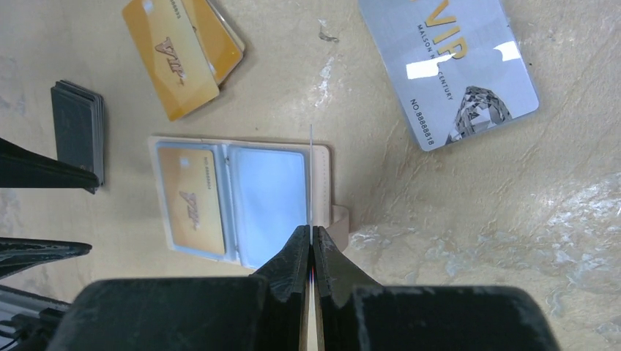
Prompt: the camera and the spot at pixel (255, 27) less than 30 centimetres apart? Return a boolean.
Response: true

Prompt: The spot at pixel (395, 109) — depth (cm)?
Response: 18 centimetres.

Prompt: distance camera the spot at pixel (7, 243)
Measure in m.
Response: It's 0.17 metres away.

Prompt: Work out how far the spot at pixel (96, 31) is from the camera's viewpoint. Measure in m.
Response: The depth is 0.26 metres.

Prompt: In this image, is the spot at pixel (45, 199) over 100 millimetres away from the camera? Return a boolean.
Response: true

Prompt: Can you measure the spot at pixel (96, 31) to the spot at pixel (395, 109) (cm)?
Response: Around 25 centimetres.

